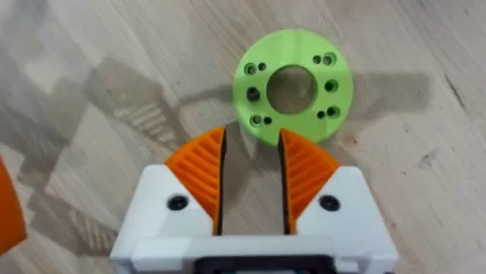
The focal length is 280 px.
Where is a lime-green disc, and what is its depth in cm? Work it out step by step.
Pixel: (291, 46)
Edge pixels: (233, 91), (351, 82)
Size in the image = sqrt((351 - 233)^2 + (91 - 82)^2) = 118 px
Actual size: about 8.5 cm
Depth = focal length * actual size / size in the image = 280 * 8.5 / 118 = 20.2 cm
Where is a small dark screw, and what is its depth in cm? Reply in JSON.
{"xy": [178, 202], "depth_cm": 11.6}
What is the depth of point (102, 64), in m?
0.230
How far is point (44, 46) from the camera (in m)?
0.233
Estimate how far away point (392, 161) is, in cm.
22.1
